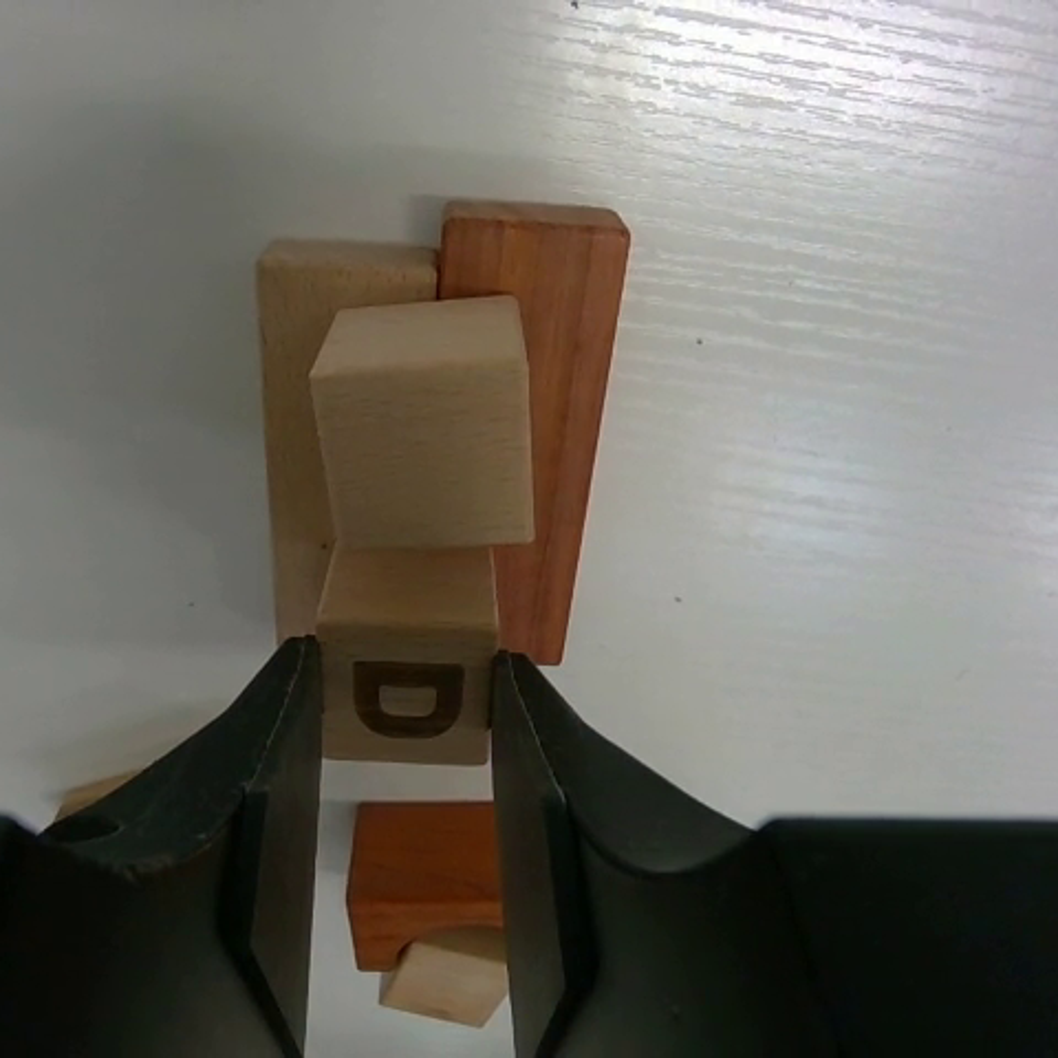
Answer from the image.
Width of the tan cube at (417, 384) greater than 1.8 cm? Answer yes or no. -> yes
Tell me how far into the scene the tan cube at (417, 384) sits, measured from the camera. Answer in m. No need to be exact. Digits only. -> 0.12
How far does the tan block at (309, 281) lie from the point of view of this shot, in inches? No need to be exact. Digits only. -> 6
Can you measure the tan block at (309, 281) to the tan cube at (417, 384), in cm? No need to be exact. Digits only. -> 4
